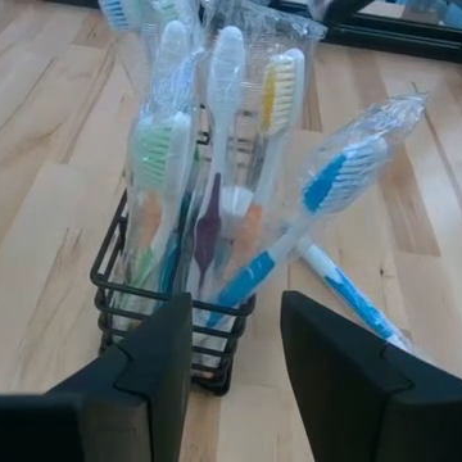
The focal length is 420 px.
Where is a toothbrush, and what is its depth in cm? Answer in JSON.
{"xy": [227, 68], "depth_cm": 14.9}
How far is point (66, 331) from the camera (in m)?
0.274
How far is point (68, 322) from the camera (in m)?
0.279
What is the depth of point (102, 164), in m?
0.379
